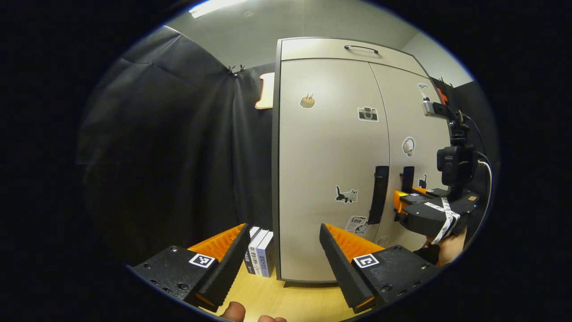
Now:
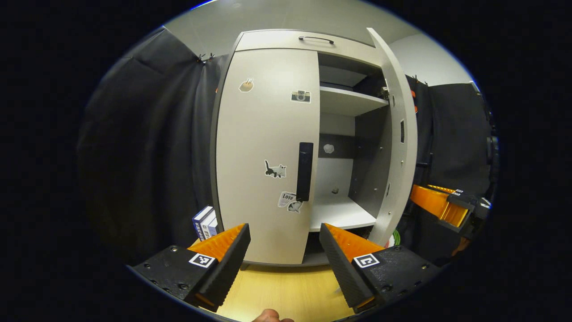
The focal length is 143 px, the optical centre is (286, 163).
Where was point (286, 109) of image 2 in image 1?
[354, 129]
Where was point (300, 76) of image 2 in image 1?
[361, 90]
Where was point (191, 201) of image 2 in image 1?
[232, 220]
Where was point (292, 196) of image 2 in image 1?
[361, 219]
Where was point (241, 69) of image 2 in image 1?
[295, 82]
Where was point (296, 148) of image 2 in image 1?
[370, 172]
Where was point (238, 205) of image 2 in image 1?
[302, 232]
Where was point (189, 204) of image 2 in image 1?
[229, 223]
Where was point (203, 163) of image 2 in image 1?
[246, 182]
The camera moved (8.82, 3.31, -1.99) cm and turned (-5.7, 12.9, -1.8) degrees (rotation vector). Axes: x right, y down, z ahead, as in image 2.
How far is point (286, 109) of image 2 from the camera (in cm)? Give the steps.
Same point in image 1: (354, 129)
Lens distortion: too large to triangulate
Estimated depth ≈ 31.5 cm
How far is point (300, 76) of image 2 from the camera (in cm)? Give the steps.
Same point in image 1: (361, 90)
Lens distortion: too large to triangulate
Estimated depth ≈ 30.1 cm
